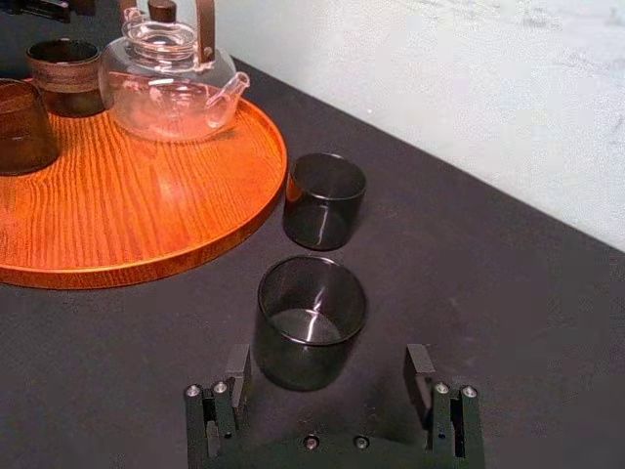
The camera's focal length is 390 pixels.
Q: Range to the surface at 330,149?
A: 45.4 cm from the camera.
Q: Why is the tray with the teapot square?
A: It isn't square, the tray has a round, curved edge.
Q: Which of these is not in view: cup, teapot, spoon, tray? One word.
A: Spoon
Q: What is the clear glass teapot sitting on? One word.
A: Tray
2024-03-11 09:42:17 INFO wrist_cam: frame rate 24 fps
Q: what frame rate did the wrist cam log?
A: 24 fps
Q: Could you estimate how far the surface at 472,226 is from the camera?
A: The depth is 38.8 cm.
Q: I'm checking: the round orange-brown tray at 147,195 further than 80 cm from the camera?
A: No.
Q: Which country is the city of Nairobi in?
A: Kenya
